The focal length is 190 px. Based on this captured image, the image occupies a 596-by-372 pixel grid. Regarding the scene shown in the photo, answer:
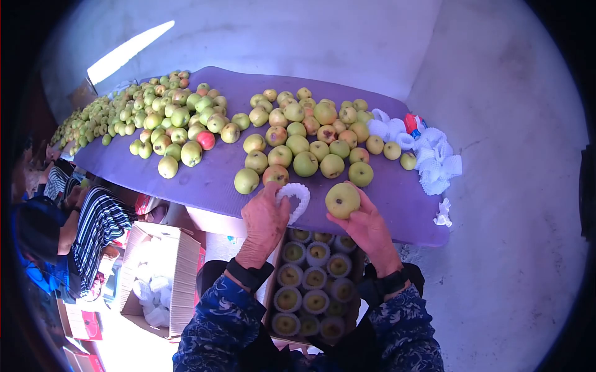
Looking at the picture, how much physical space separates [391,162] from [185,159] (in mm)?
636

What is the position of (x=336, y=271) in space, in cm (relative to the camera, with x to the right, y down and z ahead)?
(10.8, 26.4, 59.3)

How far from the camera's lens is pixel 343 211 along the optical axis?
32.5cm

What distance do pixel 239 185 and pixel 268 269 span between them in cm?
20.4

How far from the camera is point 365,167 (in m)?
0.48

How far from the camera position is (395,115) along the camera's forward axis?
98.0 cm

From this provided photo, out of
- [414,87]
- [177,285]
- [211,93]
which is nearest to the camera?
[177,285]

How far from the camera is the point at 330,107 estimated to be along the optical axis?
1.821 ft

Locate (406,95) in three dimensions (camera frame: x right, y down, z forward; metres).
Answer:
(0.567, -0.534, 0.842)

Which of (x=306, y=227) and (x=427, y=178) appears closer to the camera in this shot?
(x=306, y=227)

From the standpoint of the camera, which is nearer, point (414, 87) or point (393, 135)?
point (393, 135)

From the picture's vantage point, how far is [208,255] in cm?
77.6

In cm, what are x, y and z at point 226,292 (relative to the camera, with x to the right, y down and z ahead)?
(-12.5, 16.2, 26.1)

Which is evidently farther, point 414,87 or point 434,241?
point 414,87

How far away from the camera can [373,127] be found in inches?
23.04

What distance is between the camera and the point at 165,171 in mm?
442

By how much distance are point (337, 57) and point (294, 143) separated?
0.69 metres

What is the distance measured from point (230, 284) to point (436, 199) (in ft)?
2.04

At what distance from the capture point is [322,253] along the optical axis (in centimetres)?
59.5

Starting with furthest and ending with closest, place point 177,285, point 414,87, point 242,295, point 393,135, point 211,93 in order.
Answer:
point 414,87, point 211,93, point 393,135, point 177,285, point 242,295

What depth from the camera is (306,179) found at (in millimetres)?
500

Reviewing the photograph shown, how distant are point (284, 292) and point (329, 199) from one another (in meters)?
0.36

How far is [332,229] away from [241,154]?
0.34 m
